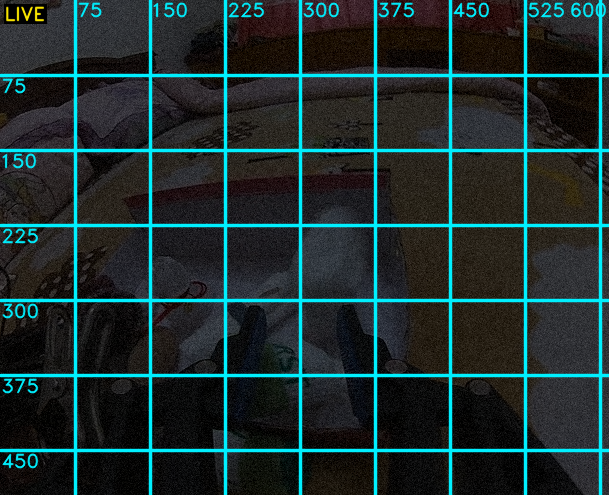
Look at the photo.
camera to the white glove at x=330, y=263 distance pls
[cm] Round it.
Maybe 17 cm.

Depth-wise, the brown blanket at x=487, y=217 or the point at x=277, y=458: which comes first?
The point at x=277, y=458 is closer to the camera.

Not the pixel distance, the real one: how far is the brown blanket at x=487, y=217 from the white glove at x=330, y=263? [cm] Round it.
roughly 23 cm

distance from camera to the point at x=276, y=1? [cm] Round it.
The point at x=276, y=1 sits about 175 cm away.

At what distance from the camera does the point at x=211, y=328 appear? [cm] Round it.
19 cm or so.

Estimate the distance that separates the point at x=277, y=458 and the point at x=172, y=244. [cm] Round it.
Somewhere around 26 cm.

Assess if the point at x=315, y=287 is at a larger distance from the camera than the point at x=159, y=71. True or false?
false

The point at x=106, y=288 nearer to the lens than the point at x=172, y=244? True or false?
true

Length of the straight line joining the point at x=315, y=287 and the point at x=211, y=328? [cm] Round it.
Roughly 9 cm.

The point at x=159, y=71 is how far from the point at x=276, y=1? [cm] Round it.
Around 153 cm.

